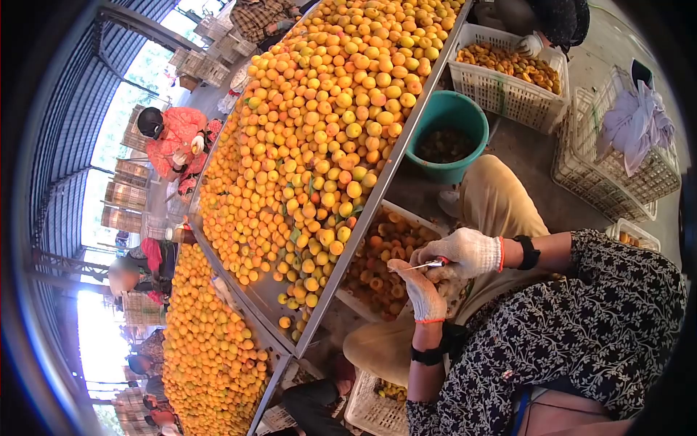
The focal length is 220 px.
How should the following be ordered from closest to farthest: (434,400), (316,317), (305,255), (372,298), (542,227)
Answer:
(434,400) → (542,227) → (316,317) → (305,255) → (372,298)

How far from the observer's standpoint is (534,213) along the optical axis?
1.174 feet

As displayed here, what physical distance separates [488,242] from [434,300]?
0.131 m

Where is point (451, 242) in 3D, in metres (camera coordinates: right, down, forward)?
(0.145, 0.029, 0.323)

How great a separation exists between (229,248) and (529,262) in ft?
2.981

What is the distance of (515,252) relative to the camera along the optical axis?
29.3 cm

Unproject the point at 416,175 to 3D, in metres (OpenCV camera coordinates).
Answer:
(0.245, -0.202, 0.898)

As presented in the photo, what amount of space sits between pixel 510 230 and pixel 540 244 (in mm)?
88

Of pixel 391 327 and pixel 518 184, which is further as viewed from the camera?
pixel 391 327

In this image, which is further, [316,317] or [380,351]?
[316,317]

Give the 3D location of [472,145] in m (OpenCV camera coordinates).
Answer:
(0.446, -0.306, 0.752)

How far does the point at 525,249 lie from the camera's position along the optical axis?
0.974ft

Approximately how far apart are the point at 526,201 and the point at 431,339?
327 mm

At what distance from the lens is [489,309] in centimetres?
33.5

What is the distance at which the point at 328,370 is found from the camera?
89.3 cm

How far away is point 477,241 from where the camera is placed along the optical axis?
1.050 ft

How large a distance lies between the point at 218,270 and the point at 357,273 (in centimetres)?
55.2

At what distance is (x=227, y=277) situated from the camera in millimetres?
711

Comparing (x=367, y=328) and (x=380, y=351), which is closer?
(x=380, y=351)

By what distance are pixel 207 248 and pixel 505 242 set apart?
1025mm

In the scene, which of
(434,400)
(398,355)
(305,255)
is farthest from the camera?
(305,255)

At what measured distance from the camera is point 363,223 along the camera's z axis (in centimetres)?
51.0

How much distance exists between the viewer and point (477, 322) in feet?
1.111
